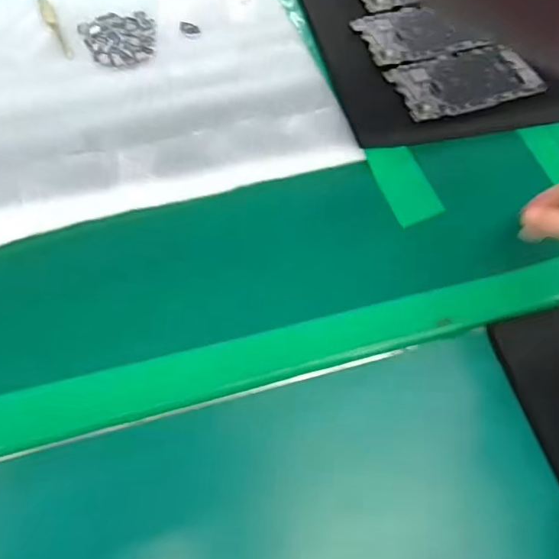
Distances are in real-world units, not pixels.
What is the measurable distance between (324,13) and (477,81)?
0.591 feet

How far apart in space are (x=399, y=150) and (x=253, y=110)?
0.476 ft

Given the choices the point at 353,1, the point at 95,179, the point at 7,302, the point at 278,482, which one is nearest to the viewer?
the point at 7,302

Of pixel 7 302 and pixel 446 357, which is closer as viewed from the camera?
pixel 7 302

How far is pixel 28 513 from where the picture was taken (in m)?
0.43

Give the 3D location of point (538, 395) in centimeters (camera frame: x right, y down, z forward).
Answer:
(20.3, 9.1, 40.7)

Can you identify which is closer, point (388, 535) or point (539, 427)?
point (539, 427)

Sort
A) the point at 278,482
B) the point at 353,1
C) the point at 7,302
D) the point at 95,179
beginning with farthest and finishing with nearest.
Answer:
the point at 353,1, the point at 278,482, the point at 95,179, the point at 7,302

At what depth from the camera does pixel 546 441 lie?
400 millimetres

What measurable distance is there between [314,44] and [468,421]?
0.40 m

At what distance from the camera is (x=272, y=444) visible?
49.8 centimetres

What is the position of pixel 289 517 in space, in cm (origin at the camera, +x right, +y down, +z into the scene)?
(0.9, 22.6, 49.1)

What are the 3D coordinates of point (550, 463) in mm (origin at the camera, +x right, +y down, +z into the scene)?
(206, 139, 395)

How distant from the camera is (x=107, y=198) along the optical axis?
443 millimetres

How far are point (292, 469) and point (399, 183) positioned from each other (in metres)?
0.29

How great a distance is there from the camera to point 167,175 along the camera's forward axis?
1.512ft

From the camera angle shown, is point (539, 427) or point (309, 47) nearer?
point (539, 427)

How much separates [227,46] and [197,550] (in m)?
0.50

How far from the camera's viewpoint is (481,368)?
43.9 cm

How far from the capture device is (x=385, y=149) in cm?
49.4

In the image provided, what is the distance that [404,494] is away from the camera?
0.47 metres

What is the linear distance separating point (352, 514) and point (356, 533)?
0.02 metres

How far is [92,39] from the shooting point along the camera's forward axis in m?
0.52
